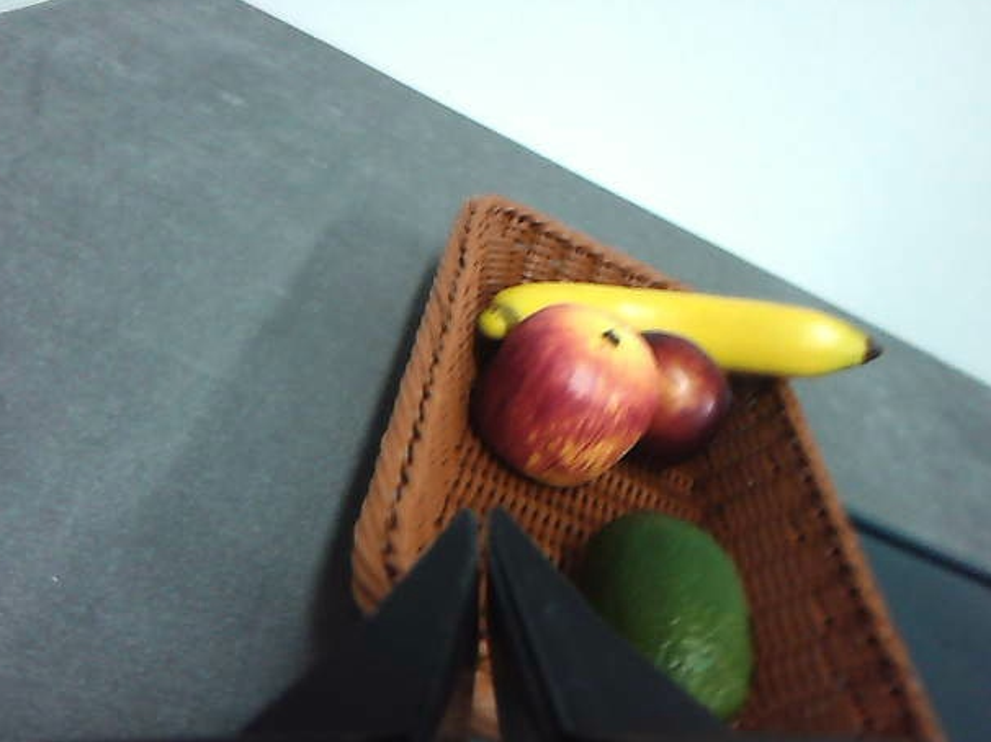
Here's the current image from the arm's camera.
Input: To push the banana aside, should the gripper travel along the right or left part of the frame?
Output: Right
Input: To push the avocado off the nearer of the photo's left and right edges, which side of it do I poke, left or right?
Output: Left
Input: If the camera moved only as far as the banana is away, would it still fall short of the avocado?
Output: No
